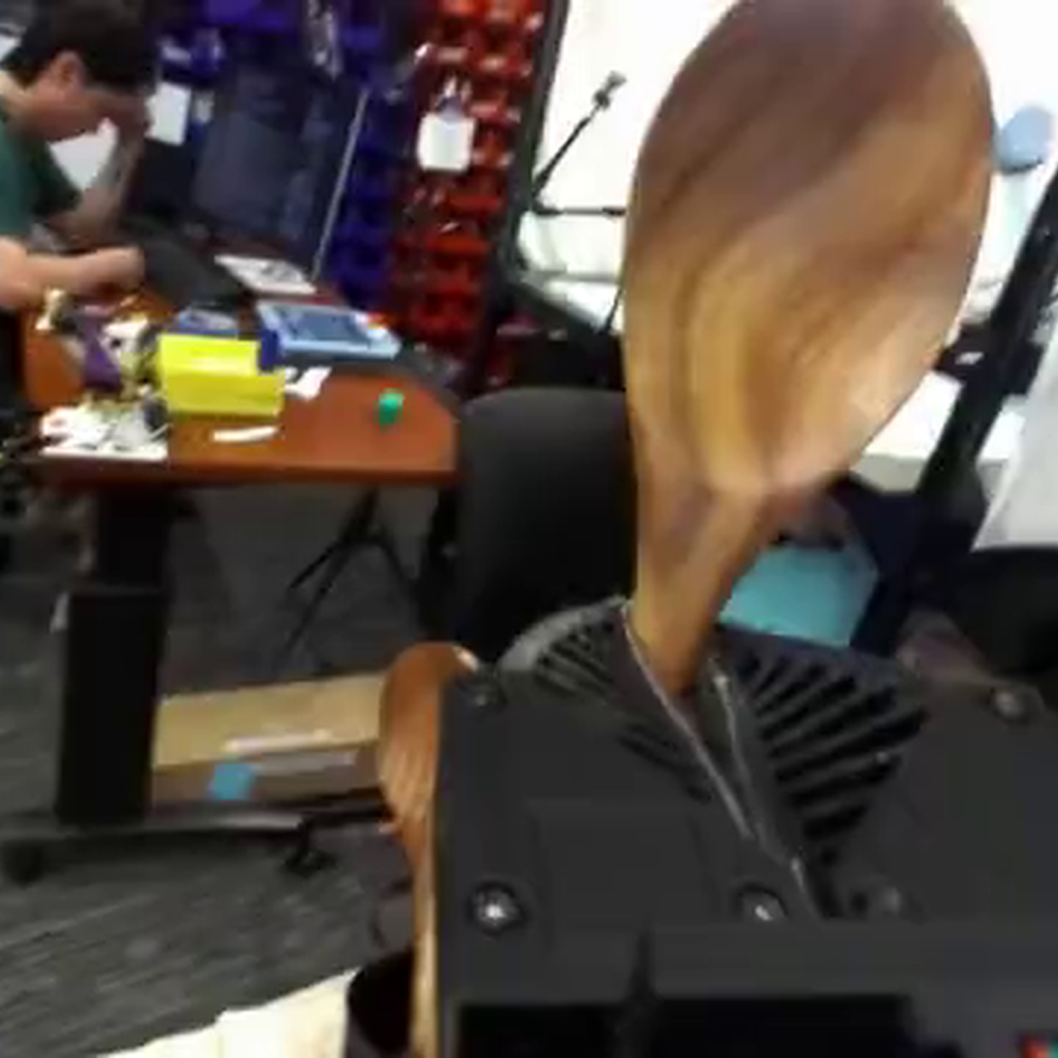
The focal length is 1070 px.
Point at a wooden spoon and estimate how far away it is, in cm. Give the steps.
Position in the image: (809, 204)
Opposite edges: (627, 346), (938, 346)
Apparent size = 938 - 627 = 311 px
Real size ≈ 5.3 cm
Depth = focal length · real size / apparent size = 1070 · 5.3 / 311 = 18.2 cm
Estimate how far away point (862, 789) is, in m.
0.15
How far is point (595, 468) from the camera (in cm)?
158.7
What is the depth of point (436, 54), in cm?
354.5
